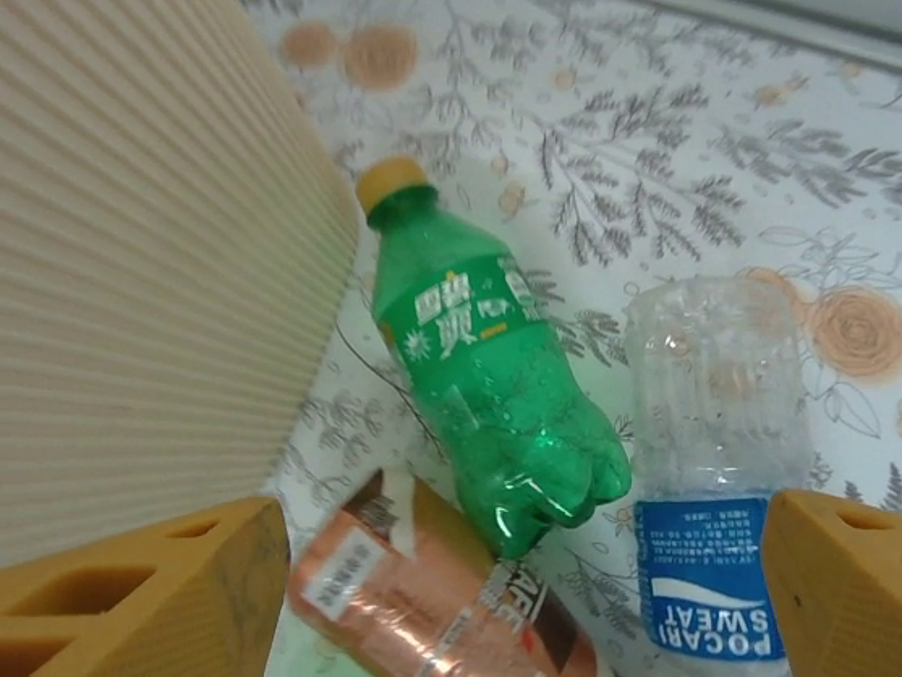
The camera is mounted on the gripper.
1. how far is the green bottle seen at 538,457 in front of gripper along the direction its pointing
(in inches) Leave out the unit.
4.0
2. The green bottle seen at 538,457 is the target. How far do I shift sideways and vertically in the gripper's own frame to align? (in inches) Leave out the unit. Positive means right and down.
0.2, 2.9
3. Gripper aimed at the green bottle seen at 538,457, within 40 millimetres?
no
